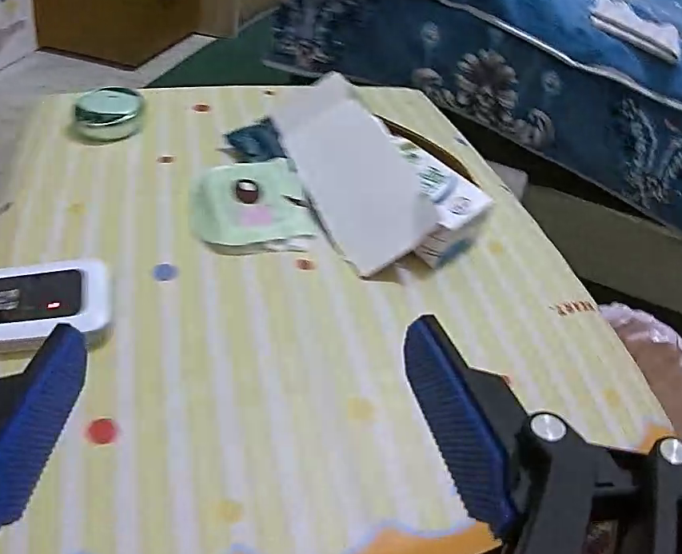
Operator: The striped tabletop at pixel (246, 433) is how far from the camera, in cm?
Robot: 24.6 cm
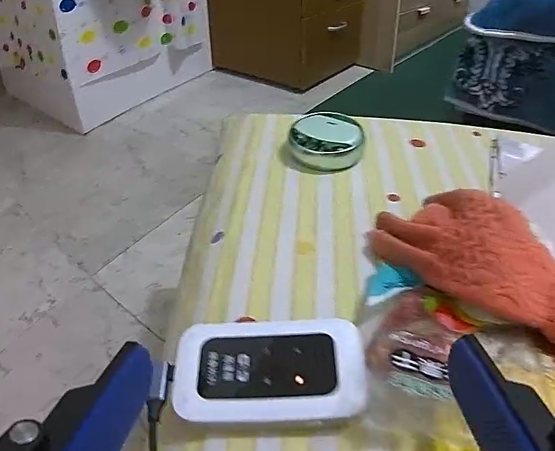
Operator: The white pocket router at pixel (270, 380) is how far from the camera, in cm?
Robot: 19.5 cm
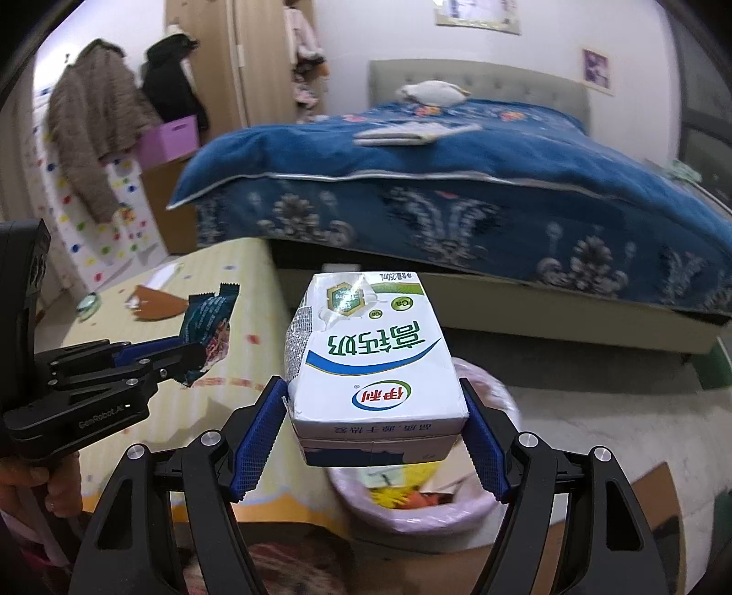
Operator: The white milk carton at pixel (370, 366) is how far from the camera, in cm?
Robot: 11.2 cm
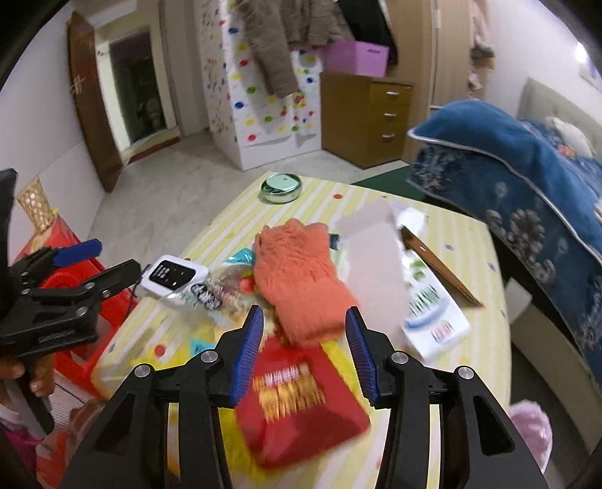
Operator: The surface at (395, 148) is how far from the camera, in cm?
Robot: 135.3 cm
